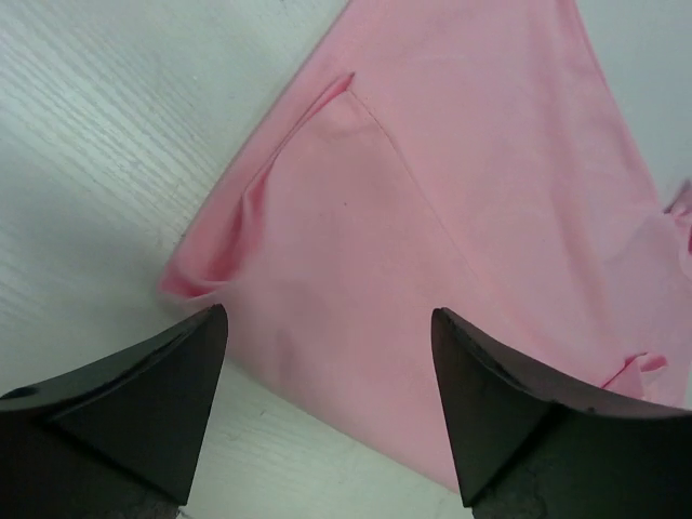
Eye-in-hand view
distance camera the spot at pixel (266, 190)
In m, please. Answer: Maybe 0.191 m.
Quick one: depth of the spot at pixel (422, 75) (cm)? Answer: Depth: 22.9 cm.
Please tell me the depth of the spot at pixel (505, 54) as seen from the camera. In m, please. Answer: 0.262 m from the camera.
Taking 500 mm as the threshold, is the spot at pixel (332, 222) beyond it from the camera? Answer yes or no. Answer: No.
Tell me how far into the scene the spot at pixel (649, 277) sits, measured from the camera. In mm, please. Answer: The depth is 420 mm.
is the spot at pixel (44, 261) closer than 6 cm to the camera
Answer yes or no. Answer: No.
